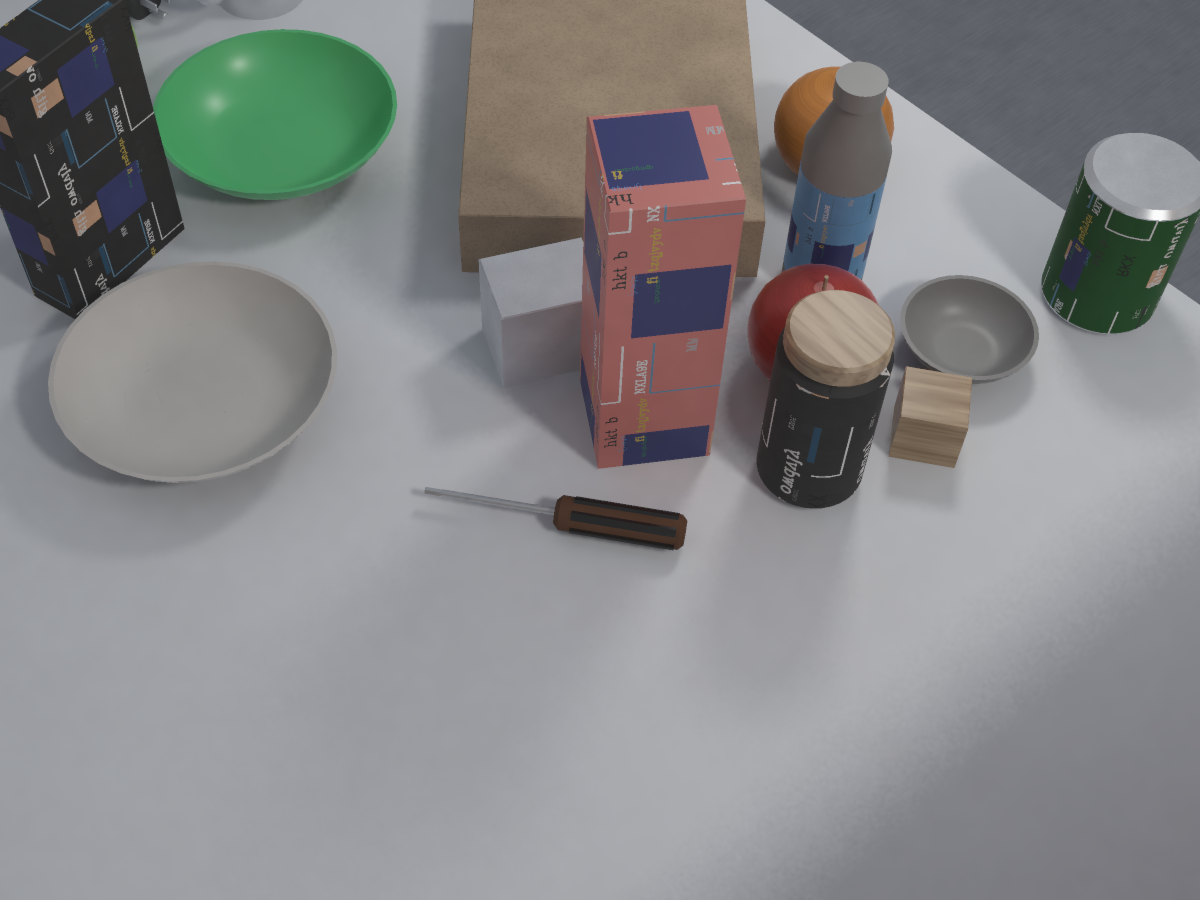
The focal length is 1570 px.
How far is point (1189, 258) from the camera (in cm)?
200.0
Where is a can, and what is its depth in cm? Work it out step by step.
Position in the image: (1122, 232)
Edges: (1089, 330), (1160, 137)
Size in pixels = sqrt((1160 - 1089)^2 + (330 - 137)^2) = 206 px
Real size: about 12.5 cm
Depth = focal length * real size / size in pixels = 1570 * 12.5 / 206 = 95.3 cm
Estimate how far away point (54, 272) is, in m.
0.96
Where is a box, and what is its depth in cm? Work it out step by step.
Position in the image: (533, 310)
Edges: (525, 249), (551, 375)
Size in pixels = sqrt((551 - 525)^2 + (375 - 249)^2) = 129 px
Real size: about 7.9 cm
Depth = focal length * real size / size in pixels = 1570 * 7.9 / 129 = 96.1 cm
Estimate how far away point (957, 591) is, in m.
0.89
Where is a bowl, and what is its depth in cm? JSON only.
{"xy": [275, 113], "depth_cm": 110.0}
